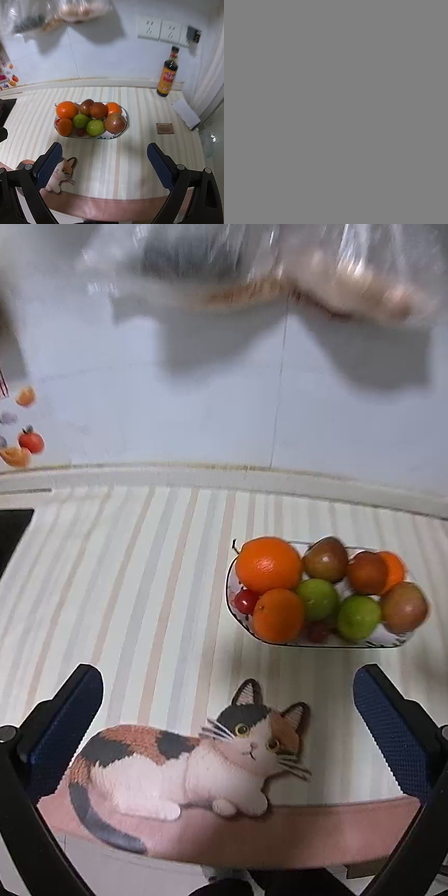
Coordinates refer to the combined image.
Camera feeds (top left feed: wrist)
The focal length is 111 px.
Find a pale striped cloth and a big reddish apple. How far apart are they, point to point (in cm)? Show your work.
Pale striped cloth: at (119, 161), depth ≈ 32.5 cm
Big reddish apple: at (115, 123), depth ≈ 32.7 cm
Difference across the image ≈ 12.3 cm
Depth difference = 32.7 − 32.5 = 0.2 cm
Total distance = √(difference across the image² + depth difference²) = √(12.3² + 0.2²) = 12.3 cm
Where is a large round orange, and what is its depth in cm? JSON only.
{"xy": [67, 109], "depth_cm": 37.3}
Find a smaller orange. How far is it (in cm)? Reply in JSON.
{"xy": [65, 126], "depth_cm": 33.9}
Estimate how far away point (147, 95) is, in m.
0.48
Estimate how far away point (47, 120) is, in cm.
43.9
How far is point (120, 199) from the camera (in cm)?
25.0
